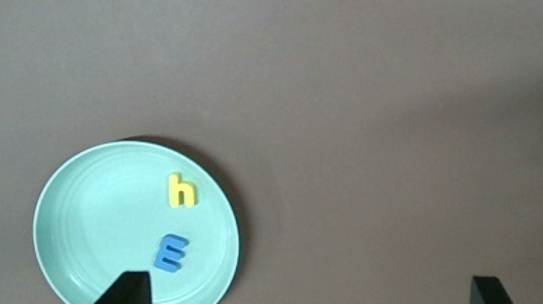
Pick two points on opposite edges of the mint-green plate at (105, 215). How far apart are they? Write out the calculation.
Real span ≈ 20.0 cm
Edges: (36, 208), (238, 258)
Span in pixels = √((238 − 36)² + (258 − 208)²) = 208 px
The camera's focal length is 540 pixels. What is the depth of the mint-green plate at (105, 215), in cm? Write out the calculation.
Depth = focal length × real span ÷ span in pixels = 540 × 20.0 ÷ 208 = 51.9 cm
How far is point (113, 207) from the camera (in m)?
0.537
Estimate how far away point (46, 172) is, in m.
0.534
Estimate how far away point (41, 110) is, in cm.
52.4
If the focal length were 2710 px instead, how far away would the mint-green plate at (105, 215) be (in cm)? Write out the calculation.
Depth = focal length × real span ÷ span in pixels = 2710 × 20.0 ÷ 208 = 260.6 cm
